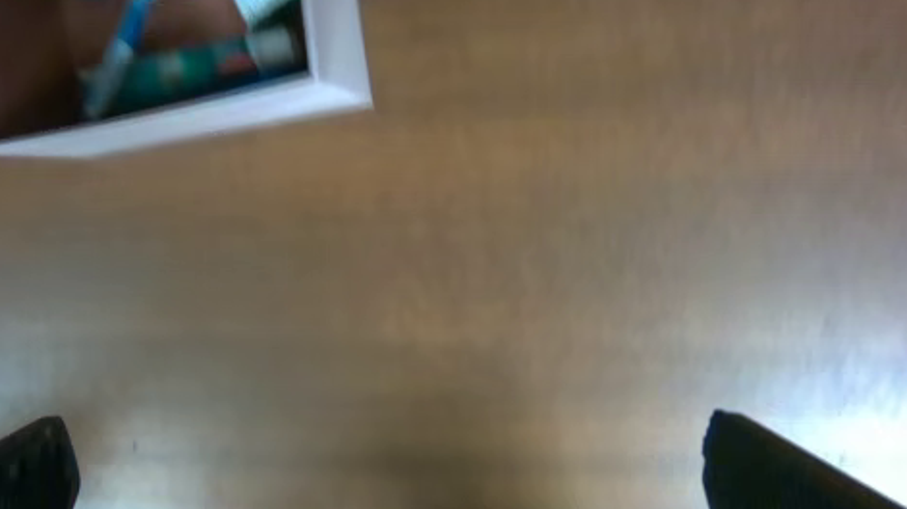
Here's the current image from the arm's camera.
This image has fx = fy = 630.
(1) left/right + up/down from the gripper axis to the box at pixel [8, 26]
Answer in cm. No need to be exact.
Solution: You'd move 21 centimeters to the left and 3 centimeters up.
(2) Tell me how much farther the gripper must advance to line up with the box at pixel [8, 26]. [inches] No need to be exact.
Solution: 11 inches or so.
